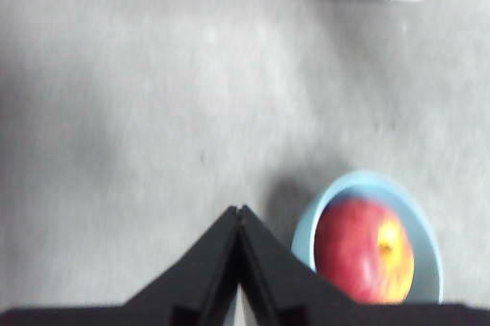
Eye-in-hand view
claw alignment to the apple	8.0 cm right, then 10.0 cm down.
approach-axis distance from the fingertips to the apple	13.8 cm.
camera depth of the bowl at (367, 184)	32.9 cm.
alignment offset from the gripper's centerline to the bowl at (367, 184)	9.6 cm right, then 8.1 cm down.
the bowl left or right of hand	Right.
